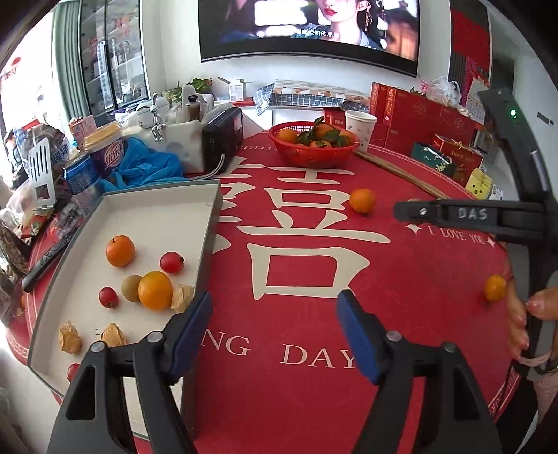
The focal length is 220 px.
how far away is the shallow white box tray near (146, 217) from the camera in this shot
around 267 mm
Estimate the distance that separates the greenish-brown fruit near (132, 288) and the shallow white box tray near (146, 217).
around 137 mm
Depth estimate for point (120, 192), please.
around 262 mm
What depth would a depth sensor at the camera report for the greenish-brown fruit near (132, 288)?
around 165 mm
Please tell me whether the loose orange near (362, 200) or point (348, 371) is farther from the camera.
the loose orange near (362, 200)
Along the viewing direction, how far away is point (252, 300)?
around 188 mm
